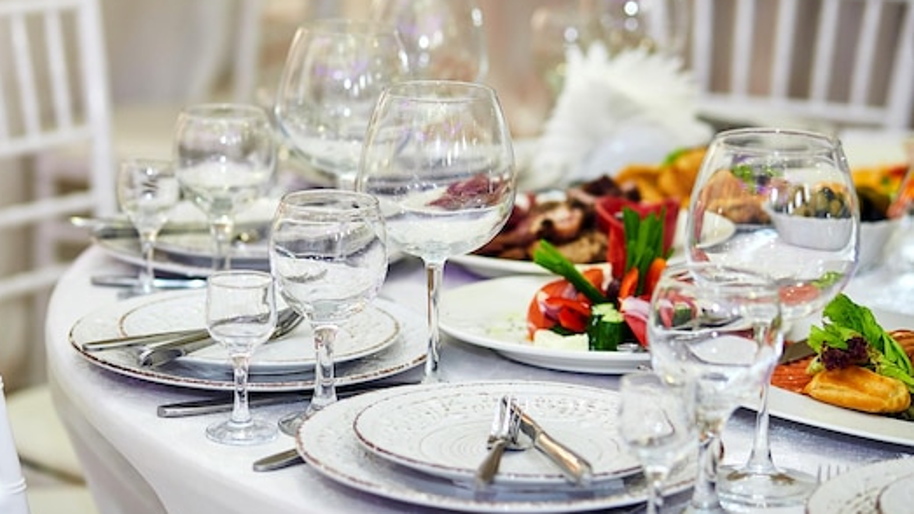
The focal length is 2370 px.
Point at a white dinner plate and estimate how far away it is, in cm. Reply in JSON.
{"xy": [443, 493], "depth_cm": 142.2}
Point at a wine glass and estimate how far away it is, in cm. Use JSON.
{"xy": [783, 243], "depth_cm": 152.7}
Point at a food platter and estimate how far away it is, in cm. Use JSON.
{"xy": [509, 327], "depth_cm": 172.6}
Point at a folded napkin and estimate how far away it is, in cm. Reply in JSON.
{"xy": [616, 116], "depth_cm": 221.2}
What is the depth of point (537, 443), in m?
1.472
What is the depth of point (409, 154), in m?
1.587
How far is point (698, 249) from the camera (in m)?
1.551
